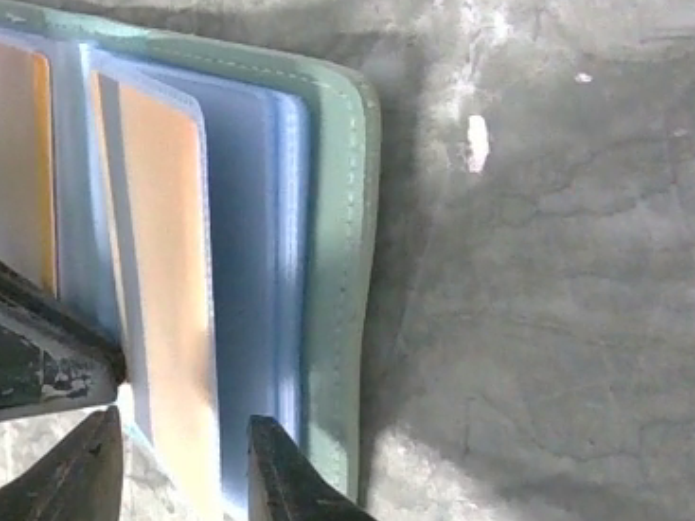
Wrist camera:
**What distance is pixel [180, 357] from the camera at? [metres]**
0.164 meters

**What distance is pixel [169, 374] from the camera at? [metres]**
0.170 meters

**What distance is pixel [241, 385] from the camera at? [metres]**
0.154 meters

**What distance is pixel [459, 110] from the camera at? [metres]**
0.125 meters

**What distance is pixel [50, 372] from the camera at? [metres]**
0.188 meters

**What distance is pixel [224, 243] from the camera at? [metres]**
0.147 meters

